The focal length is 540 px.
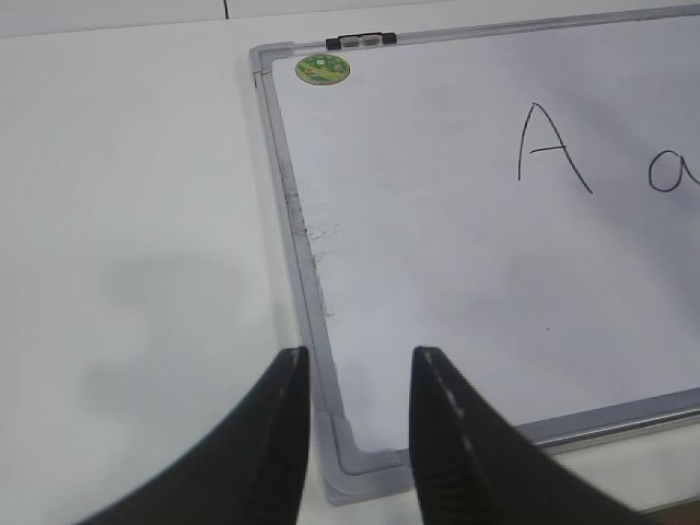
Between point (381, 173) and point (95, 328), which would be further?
point (381, 173)

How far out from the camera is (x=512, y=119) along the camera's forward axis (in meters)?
0.507

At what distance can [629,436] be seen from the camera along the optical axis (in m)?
0.322

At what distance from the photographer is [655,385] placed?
0.340m

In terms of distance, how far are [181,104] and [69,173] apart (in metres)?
0.123

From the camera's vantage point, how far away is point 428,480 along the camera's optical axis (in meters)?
0.100

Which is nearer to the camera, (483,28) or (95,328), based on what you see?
(95,328)

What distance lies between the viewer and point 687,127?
0.504m

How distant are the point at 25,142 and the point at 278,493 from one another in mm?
507

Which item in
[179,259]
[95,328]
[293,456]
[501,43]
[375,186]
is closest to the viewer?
[293,456]

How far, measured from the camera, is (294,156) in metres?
0.471

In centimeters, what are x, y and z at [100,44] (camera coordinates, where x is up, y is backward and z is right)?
(21.7, -58.8, -27.1)

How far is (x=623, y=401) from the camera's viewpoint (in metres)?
0.333

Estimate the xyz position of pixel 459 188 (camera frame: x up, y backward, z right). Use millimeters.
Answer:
(47, -448, 91)

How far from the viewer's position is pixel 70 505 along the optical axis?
0.294 m

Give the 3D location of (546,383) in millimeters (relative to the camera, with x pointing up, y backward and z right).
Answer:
(-87, -339, 123)

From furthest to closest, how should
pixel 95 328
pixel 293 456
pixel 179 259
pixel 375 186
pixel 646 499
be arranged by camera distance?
1. pixel 375 186
2. pixel 179 259
3. pixel 95 328
4. pixel 646 499
5. pixel 293 456

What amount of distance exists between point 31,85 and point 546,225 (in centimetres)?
50.5

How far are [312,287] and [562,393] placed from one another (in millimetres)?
177

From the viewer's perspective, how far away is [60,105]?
0.519 m

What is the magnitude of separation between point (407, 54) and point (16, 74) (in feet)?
1.316

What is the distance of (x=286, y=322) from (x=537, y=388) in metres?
0.168

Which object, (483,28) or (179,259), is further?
(483,28)
